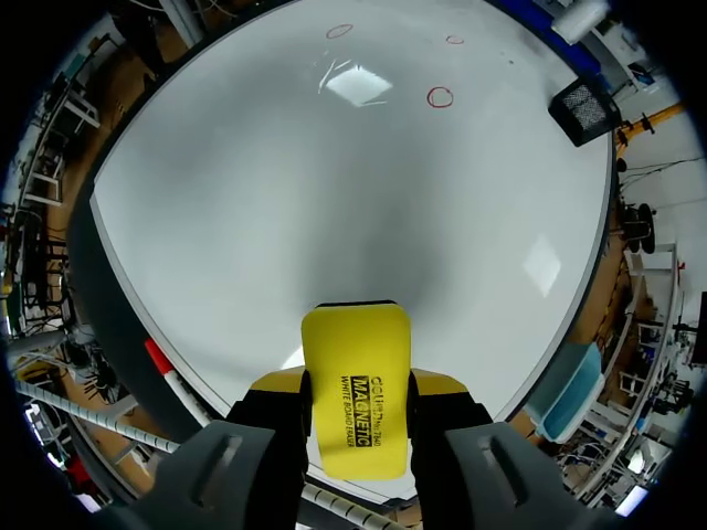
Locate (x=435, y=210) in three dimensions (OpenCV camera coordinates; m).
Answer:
(0.059, -0.046, 0.168)

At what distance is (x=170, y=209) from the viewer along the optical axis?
6.14 inches

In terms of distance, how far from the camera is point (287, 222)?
0.531 feet

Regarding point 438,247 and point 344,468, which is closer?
point 344,468

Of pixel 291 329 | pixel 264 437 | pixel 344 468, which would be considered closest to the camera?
pixel 264 437

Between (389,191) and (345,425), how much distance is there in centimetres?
15.3

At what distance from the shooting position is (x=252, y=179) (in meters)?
0.161

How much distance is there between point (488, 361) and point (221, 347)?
0.738 feet

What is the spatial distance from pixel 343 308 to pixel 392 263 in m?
0.079

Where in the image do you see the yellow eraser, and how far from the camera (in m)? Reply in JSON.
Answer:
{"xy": [354, 377], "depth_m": 0.088}

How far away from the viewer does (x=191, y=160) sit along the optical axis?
0.157 meters

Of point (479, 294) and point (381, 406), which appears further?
point (479, 294)

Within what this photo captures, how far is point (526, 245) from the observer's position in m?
0.174

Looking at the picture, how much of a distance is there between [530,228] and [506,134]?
102 millimetres

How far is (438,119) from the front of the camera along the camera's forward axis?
0.171m

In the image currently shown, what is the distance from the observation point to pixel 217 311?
157mm

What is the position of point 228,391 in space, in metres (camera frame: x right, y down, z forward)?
(-0.112, 0.103, 0.156)

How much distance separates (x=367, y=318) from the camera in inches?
3.68
